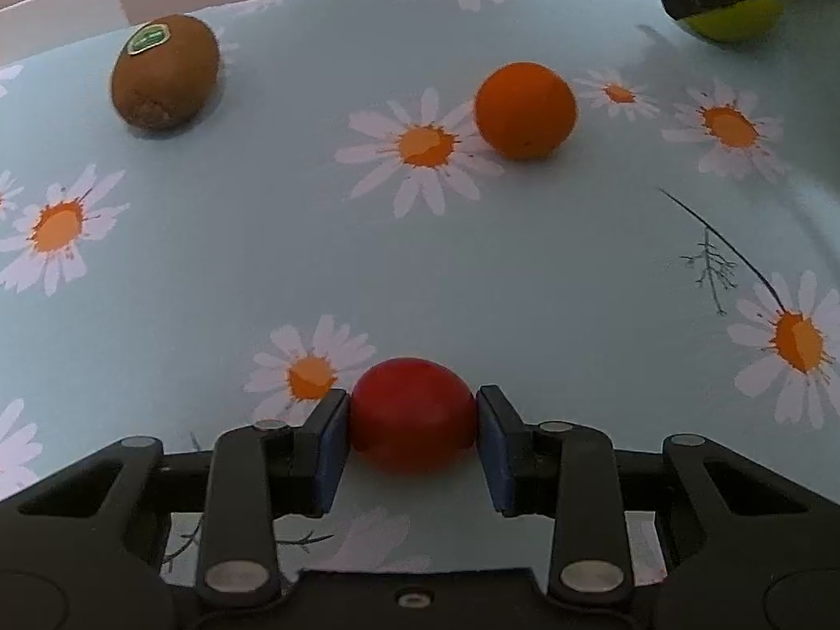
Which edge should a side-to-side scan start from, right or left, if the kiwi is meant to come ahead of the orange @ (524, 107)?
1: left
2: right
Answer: 1: left
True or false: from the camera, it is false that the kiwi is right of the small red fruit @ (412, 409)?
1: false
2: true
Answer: 2: true
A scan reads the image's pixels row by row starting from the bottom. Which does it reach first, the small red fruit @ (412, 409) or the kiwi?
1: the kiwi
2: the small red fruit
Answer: 2: the small red fruit
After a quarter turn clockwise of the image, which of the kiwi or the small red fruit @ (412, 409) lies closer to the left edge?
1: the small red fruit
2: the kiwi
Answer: 1: the small red fruit
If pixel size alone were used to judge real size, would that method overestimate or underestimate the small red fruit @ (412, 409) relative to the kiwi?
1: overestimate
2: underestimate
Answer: 1: overestimate
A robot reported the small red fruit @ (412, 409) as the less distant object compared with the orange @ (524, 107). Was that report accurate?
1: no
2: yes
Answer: 2: yes
